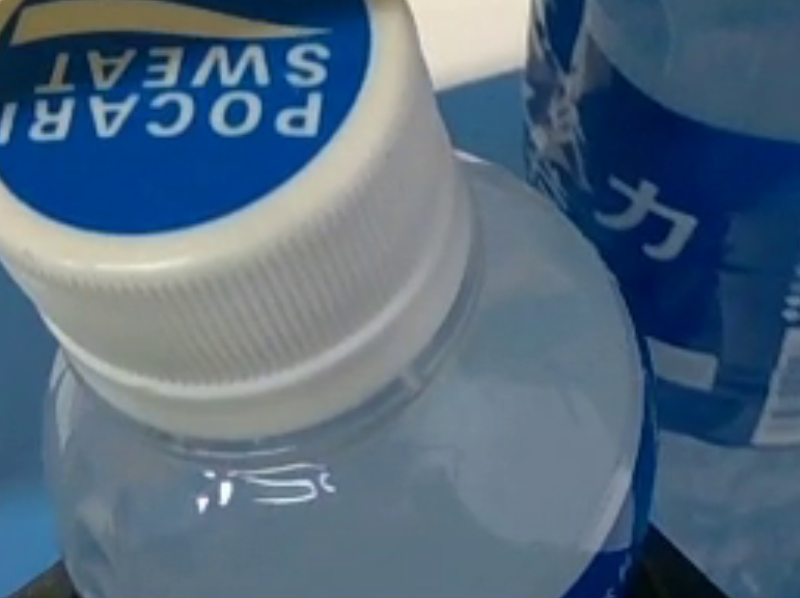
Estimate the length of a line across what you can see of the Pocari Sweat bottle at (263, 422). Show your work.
Physical size ≈ 5.1 cm
Edges: (48, 485), (628, 317)
Size in the image = √((628 − 48)² + (485 − 317)²) = 604 px
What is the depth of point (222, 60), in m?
0.07
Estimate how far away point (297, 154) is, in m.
0.07
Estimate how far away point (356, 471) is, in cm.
9.0
